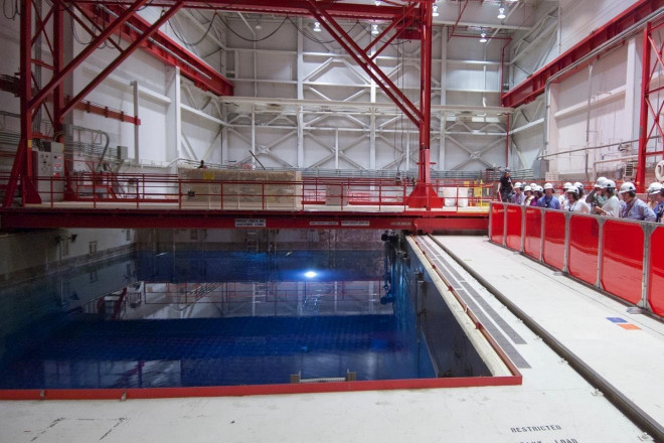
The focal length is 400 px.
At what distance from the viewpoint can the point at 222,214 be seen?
479 inches

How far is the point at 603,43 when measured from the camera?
1678 cm

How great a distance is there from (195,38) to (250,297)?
18.1 meters

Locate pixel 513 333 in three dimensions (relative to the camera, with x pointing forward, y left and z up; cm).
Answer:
(437, -199, -123)

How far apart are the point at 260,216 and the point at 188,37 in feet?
49.9

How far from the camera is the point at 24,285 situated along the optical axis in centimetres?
1199

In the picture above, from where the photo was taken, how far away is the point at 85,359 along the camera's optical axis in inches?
290

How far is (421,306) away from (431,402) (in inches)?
226

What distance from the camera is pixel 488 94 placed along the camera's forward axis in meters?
27.8

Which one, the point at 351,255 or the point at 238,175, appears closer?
the point at 238,175

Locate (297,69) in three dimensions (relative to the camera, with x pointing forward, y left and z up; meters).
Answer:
(26.77, 2.33, 10.16)

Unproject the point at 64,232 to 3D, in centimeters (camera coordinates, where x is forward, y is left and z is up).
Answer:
(1397, 936, -37)

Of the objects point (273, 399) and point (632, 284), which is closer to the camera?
point (273, 399)

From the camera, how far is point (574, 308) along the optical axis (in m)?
5.14

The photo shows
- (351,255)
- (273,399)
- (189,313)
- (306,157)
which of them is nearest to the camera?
(273,399)

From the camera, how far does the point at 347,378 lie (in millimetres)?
3660

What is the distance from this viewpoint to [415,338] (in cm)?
805

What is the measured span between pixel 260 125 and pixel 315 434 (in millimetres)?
26176

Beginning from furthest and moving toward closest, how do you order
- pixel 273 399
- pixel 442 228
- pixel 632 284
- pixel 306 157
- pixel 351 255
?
pixel 306 157 → pixel 351 255 → pixel 442 228 → pixel 632 284 → pixel 273 399

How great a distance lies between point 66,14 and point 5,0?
8.30 ft

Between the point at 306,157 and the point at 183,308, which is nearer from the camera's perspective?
the point at 183,308

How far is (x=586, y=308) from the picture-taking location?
5148 millimetres

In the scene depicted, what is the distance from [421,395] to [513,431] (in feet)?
2.27
